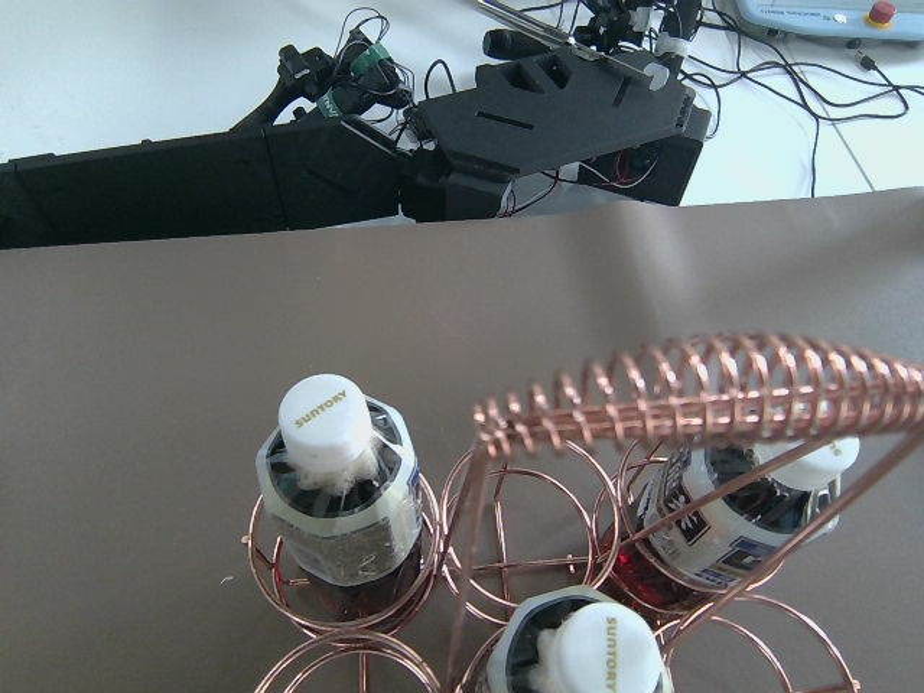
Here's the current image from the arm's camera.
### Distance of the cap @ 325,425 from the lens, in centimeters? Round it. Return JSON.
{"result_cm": 23}

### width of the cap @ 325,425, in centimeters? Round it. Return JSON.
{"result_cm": 3}

